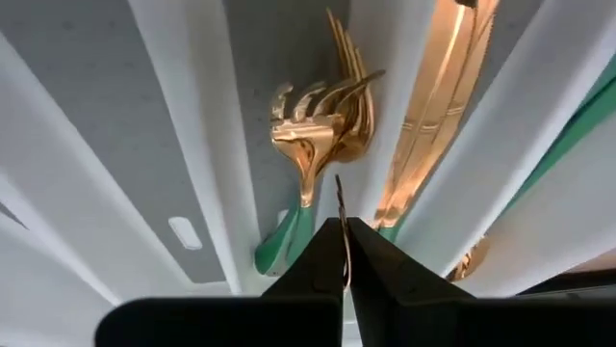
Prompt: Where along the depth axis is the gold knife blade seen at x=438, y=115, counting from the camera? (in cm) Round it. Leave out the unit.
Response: 12

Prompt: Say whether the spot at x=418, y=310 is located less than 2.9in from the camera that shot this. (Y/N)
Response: Y

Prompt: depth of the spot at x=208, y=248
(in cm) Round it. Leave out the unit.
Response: 19

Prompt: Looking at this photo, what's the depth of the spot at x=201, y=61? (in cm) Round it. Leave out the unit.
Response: 9

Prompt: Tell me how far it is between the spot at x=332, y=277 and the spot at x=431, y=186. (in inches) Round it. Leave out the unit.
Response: 5

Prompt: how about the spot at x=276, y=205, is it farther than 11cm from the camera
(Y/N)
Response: Y

